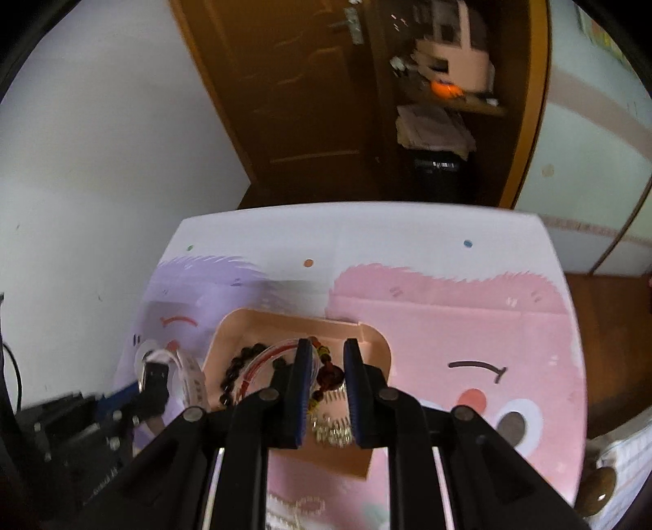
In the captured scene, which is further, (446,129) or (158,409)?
(446,129)

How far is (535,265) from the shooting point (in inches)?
9.83

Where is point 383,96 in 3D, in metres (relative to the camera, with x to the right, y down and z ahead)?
(0.268, -0.868, 0.918)

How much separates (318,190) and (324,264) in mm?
1233

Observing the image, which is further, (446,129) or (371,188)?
(371,188)

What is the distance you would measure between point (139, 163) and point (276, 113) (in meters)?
0.748

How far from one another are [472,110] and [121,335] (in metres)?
1.303

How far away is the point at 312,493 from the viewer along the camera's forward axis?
17.3 cm

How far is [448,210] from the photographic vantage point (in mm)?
322

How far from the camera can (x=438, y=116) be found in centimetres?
80.4

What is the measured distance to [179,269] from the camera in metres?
0.367

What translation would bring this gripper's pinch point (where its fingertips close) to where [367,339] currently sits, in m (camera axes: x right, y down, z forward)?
(0.040, 0.022, 0.112)

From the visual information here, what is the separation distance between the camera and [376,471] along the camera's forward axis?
7.00 inches

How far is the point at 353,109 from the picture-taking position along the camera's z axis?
102.4 centimetres

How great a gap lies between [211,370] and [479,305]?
29.8 cm

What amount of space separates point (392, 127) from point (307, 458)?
51.95 inches

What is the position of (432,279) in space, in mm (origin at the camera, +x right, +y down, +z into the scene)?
(123, -2, 273)

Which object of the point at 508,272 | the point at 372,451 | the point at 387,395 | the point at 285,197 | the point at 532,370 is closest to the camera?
the point at 387,395

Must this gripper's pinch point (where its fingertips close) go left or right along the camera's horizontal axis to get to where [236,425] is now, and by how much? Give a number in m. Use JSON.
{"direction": "left", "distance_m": 0.028}

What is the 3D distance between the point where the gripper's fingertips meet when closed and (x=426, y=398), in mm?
145

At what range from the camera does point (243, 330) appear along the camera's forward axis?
10.66 inches

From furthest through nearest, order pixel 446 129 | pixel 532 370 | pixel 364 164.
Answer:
1. pixel 364 164
2. pixel 446 129
3. pixel 532 370

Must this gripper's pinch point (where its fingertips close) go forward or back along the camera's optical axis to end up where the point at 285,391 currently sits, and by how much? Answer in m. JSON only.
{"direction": "back", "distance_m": 0.046}

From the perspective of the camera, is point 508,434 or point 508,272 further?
point 508,272

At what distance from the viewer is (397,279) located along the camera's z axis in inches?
11.09

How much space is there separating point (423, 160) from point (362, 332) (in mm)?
842

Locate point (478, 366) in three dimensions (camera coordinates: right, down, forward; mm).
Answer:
(154, 87, 210)
